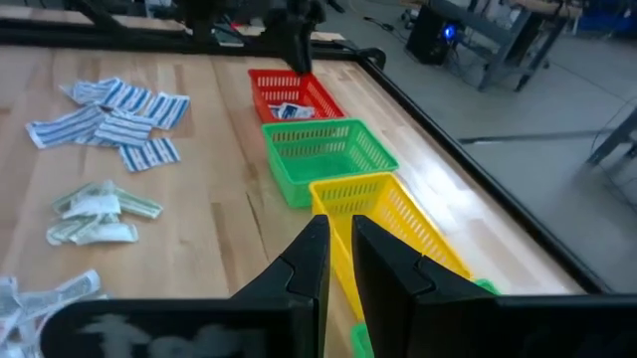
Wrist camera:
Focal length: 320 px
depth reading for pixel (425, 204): 46 cm
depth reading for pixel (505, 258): 41 cm
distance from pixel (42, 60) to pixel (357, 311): 62 cm
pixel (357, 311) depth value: 30 cm
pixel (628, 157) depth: 267 cm
